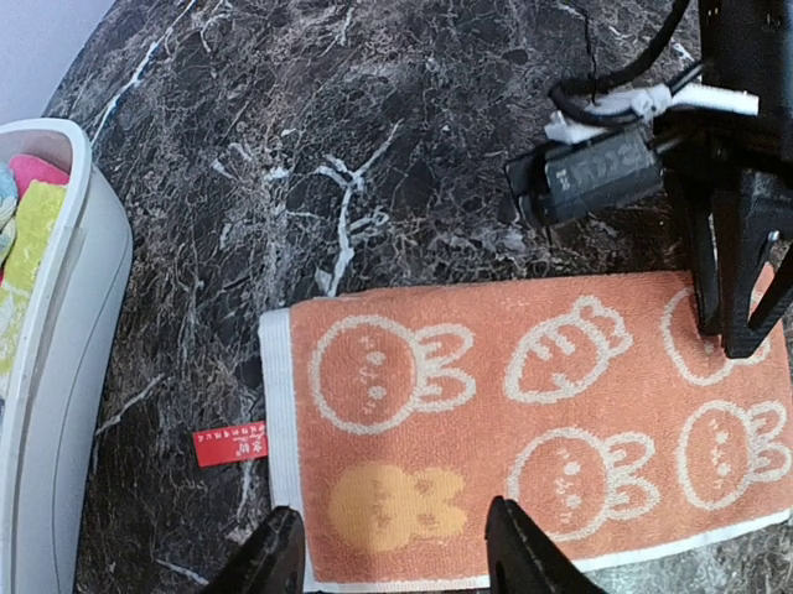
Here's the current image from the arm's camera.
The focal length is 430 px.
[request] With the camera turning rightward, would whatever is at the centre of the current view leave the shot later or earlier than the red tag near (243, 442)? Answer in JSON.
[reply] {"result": "later"}
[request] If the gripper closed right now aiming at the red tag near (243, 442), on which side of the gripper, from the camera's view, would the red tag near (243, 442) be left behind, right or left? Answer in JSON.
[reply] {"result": "left"}
